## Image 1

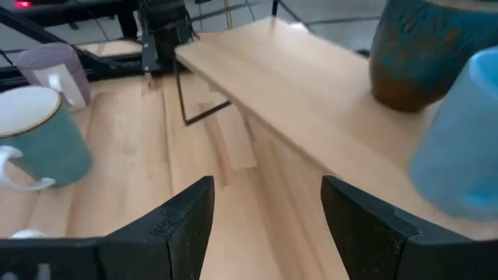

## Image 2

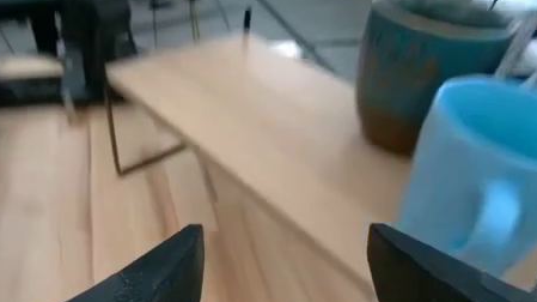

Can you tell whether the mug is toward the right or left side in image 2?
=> right
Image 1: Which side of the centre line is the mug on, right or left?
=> left
